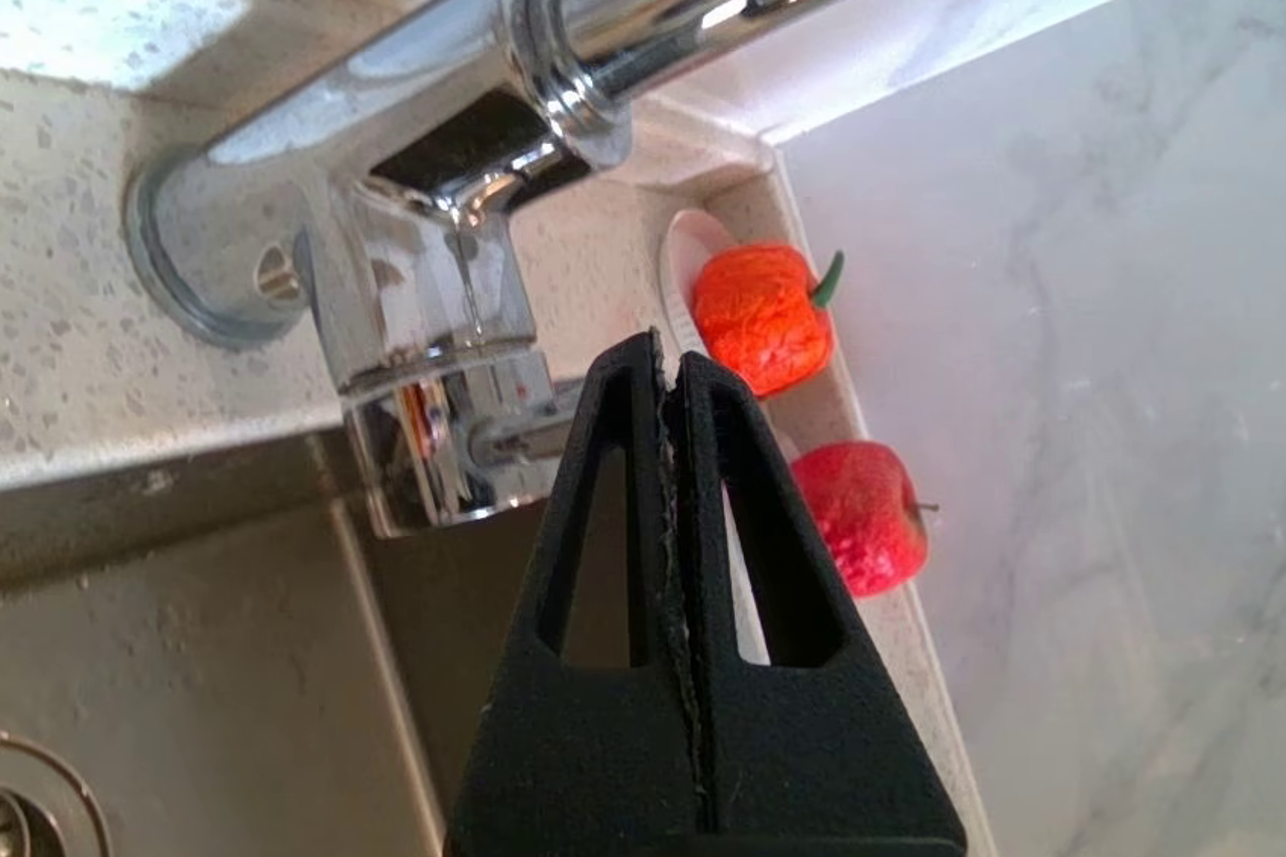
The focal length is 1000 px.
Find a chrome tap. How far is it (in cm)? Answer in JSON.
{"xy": [333, 211], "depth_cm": 21.6}
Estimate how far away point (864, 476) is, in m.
0.470
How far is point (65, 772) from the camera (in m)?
0.402
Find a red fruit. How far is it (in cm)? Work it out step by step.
Location: (852, 476)
Opposite edges: (835, 444), (903, 581)
Size in pixels = sqrt((903 - 835)^2 + (581 - 444)^2) = 153 px
Real size: about 7.2 cm
Distance from the camera = focal length * real size / size in pixels = 1000 * 7.2 / 153 = 47.1 cm
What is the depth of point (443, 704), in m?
0.551
